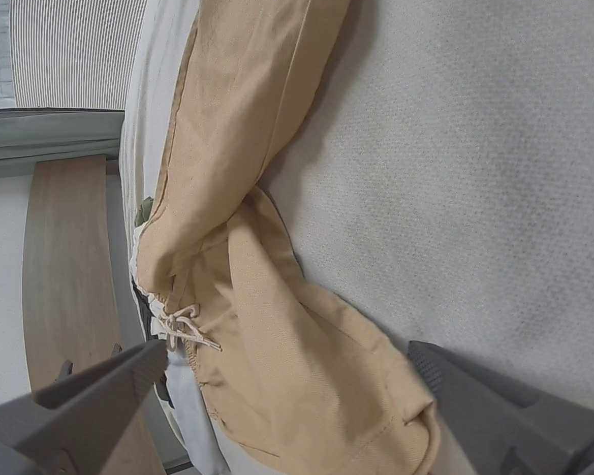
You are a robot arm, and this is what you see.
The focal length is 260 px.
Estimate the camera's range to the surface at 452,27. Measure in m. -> 0.067m
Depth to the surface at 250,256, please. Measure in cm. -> 15.3cm
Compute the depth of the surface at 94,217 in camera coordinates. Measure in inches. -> 39.6in
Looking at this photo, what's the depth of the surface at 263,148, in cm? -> 13.0cm
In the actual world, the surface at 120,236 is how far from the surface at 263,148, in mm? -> 1188mm
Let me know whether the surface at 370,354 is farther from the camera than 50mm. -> yes
